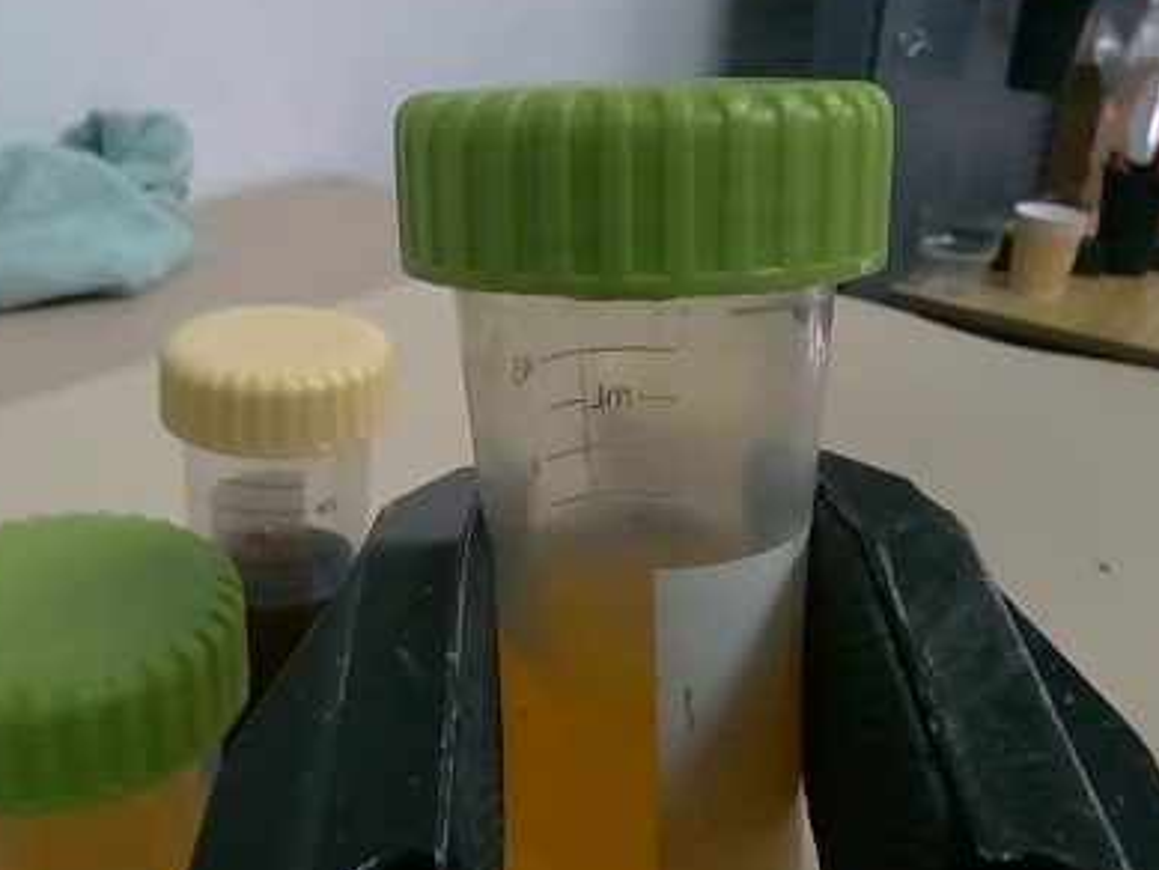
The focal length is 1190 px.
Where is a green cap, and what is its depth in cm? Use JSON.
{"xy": [642, 189], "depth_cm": 6.8}
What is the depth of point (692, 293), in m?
0.07
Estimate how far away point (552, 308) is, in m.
0.07
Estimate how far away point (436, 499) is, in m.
0.09
